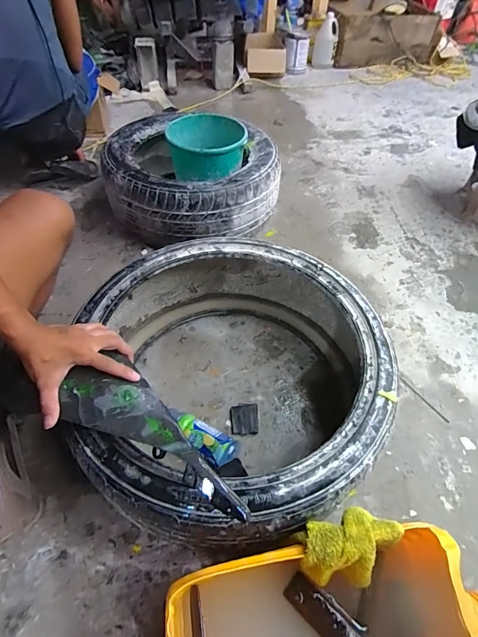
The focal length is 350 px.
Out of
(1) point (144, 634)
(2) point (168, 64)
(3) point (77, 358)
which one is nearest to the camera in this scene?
(3) point (77, 358)

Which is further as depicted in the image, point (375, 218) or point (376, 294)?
point (375, 218)

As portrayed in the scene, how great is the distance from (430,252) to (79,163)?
4.316ft

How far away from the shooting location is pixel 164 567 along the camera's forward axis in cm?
64.5

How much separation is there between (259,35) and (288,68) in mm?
276

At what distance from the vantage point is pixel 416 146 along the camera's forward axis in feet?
5.603

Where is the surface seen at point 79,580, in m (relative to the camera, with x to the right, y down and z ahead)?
(-0.283, 0.464, 0.629)

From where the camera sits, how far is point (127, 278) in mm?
763

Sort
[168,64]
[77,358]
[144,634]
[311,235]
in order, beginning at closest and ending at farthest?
[77,358], [144,634], [311,235], [168,64]

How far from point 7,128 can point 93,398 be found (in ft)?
3.497

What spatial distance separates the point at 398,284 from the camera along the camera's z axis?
1126mm

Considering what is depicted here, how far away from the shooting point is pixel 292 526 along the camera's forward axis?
513 millimetres

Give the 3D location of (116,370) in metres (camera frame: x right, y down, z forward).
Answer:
(-0.178, 0.076, 0.514)

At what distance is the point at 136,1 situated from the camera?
212.1 cm

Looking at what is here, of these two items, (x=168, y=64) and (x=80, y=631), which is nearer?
(x=80, y=631)

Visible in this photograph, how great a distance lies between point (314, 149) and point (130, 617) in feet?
5.864

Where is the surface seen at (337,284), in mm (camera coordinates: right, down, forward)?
(216, -74, 776)

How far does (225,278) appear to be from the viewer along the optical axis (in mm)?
983

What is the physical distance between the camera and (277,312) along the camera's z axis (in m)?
1.012

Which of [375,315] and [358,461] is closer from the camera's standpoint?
[358,461]

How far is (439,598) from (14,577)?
717mm

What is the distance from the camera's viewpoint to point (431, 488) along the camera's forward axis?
749 millimetres

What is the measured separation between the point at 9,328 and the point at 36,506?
1.390 ft
